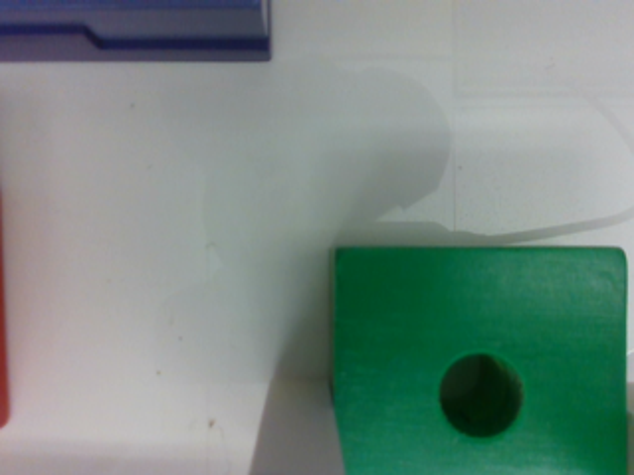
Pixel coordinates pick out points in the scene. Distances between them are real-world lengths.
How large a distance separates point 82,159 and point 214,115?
3.5 centimetres

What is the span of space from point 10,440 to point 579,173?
15.8 cm

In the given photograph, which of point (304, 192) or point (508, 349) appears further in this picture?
point (304, 192)

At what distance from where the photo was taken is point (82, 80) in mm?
153

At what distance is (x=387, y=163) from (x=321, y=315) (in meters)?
0.042

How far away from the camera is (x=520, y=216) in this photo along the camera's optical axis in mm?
155

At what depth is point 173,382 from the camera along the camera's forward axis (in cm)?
15.4

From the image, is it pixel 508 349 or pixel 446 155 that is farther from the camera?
pixel 446 155

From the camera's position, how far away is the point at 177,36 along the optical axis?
0.457 ft

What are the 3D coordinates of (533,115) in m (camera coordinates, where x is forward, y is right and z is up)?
(0.155, 0.055, 0.030)

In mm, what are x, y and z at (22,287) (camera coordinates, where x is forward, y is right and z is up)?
(153, -74, -13)

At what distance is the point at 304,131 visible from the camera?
15.4cm

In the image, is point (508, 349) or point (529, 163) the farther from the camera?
point (529, 163)

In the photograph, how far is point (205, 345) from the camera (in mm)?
154

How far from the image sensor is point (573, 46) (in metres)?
0.155

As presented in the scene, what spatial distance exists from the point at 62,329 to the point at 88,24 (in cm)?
7.4

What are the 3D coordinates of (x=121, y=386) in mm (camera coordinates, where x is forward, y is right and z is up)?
(154, -49, -38)

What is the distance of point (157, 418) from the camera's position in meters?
0.154

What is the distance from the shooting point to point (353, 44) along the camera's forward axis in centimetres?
15.4

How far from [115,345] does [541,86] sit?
4.95 inches

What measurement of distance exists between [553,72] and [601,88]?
0.042 ft
